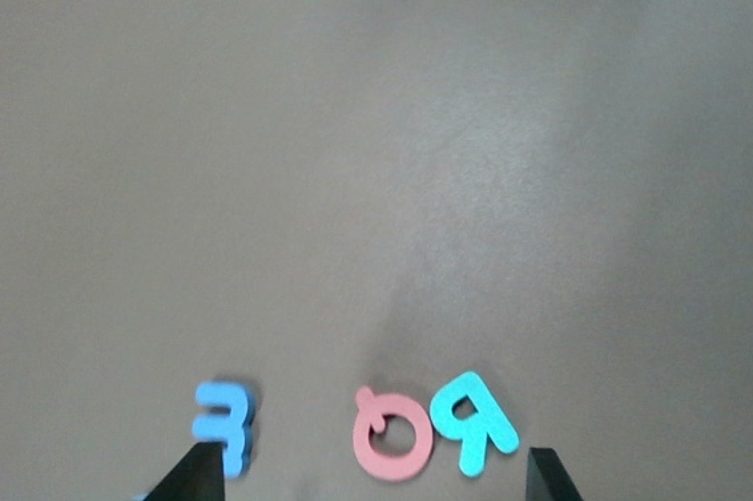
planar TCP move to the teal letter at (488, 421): Right 4 cm / up 0 cm
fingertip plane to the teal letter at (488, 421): 3 cm
